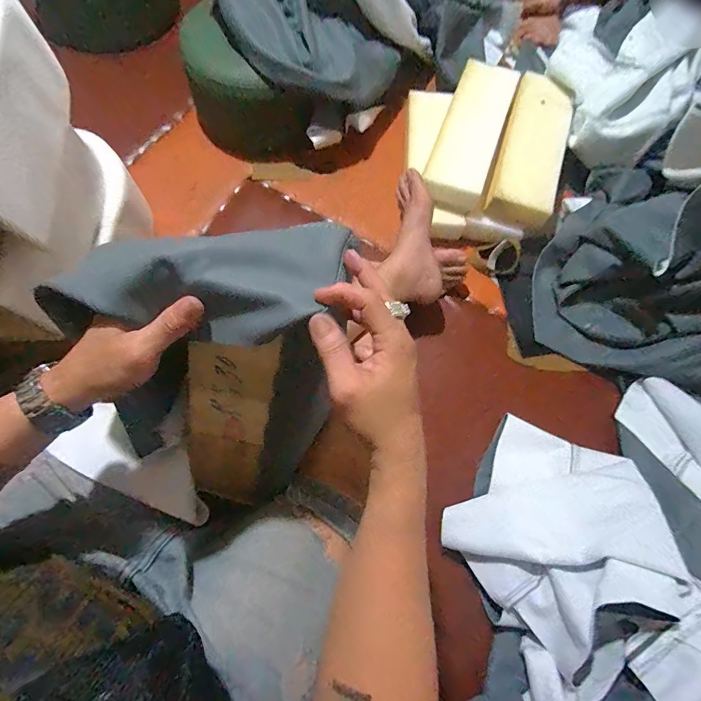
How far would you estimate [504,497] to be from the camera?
0.65 metres

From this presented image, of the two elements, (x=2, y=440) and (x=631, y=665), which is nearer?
(x=2, y=440)

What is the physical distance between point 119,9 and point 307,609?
143.4cm

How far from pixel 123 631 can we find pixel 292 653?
0.17 meters

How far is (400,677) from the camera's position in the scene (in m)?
0.28

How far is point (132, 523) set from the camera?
43.6cm

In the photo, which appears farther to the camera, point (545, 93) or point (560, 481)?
point (545, 93)

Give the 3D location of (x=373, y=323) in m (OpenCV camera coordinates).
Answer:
(0.018, -0.020, 0.311)

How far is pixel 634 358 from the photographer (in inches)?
29.65

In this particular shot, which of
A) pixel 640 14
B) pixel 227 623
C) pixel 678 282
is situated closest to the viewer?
pixel 227 623

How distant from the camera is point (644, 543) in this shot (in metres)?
0.54

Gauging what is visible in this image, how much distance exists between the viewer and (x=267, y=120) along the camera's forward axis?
85.6 centimetres

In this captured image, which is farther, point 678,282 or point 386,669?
point 678,282

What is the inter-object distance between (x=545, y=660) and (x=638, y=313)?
57.7 centimetres

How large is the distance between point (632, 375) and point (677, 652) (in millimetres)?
437

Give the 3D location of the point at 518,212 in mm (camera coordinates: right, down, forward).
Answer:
(327, -269, 793)

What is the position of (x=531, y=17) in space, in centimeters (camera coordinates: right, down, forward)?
(45.8, -84.2, 102.9)

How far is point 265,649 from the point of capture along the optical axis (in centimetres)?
40.4

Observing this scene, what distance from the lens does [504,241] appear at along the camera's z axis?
81.8 cm

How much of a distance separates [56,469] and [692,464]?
2.865ft

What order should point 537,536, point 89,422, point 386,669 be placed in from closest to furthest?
point 386,669, point 89,422, point 537,536

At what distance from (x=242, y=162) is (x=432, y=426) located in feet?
2.28

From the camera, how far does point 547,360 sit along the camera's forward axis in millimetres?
775
